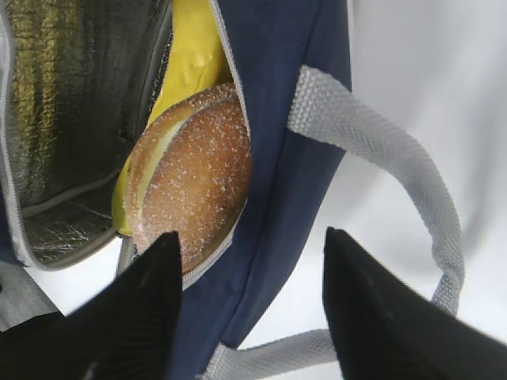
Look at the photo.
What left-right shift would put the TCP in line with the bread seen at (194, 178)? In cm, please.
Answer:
Maybe 2.3 cm to the left.
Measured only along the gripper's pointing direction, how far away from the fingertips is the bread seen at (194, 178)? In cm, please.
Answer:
I'd say 5.2 cm.
